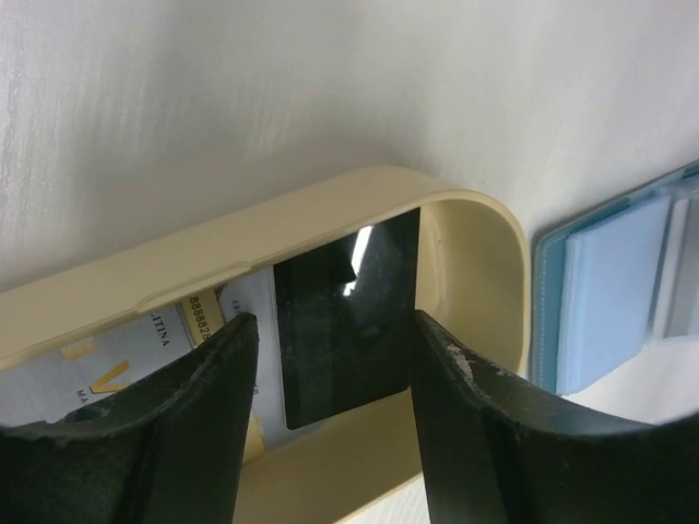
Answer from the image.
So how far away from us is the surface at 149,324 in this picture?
Looks like 5.3 in.
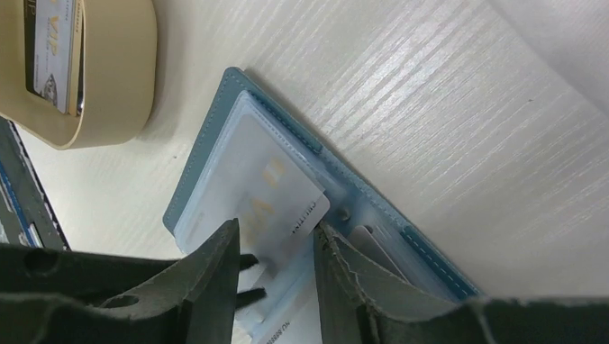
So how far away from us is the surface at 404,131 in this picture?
Looks like 5.4 in.
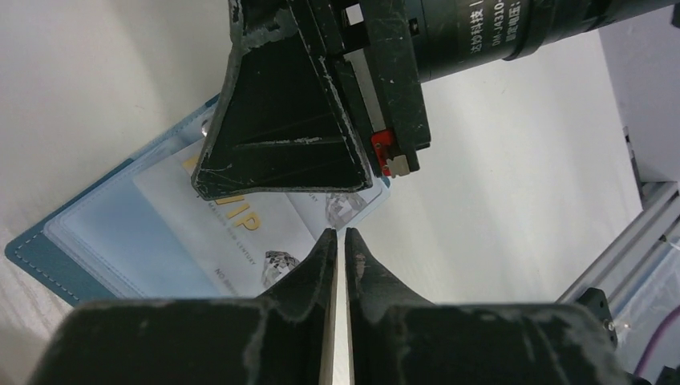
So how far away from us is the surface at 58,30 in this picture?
Looks like 5.9 in.
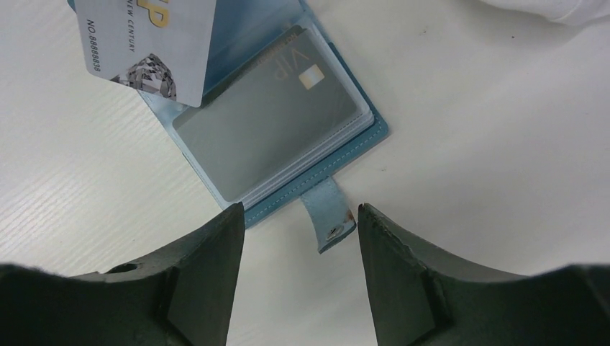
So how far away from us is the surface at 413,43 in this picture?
Looks like 6.5 in.
